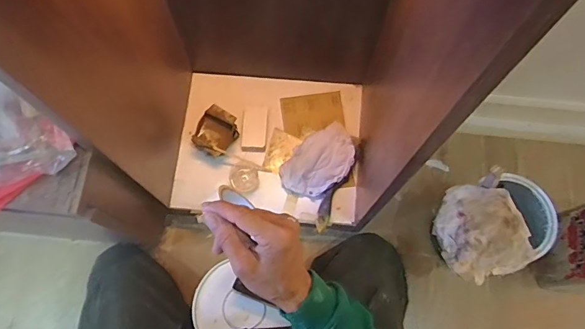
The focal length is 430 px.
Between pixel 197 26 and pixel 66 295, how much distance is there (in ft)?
2.109

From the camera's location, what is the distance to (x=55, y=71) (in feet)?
1.517

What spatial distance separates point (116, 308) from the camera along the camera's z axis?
0.730 m

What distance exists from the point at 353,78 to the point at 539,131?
657 mm

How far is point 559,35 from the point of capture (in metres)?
1.160

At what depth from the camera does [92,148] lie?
1.900 ft

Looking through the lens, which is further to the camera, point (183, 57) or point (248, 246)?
point (183, 57)

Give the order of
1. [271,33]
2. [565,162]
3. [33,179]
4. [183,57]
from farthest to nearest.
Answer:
[565,162] → [183,57] → [271,33] → [33,179]

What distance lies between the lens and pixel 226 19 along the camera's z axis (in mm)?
849

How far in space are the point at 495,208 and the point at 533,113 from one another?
0.559 metres

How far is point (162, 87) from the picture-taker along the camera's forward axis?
847 millimetres

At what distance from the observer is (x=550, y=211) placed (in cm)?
78.9

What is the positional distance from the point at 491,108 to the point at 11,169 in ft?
3.932

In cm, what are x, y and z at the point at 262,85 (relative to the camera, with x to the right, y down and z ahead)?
(-7.2, -18.8, 101.3)

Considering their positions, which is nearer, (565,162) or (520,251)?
(520,251)

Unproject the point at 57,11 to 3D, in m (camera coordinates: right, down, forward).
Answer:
(-0.256, -0.167, 0.460)

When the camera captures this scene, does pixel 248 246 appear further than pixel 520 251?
No

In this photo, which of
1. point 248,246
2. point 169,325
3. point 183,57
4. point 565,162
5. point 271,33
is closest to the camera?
point 248,246

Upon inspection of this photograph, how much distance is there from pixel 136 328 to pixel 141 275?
0.112m

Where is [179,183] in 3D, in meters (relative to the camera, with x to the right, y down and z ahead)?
(-0.251, 0.042, 0.941)

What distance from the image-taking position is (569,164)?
42.23 inches

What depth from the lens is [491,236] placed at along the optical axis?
769 millimetres

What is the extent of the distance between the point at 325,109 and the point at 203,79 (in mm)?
293
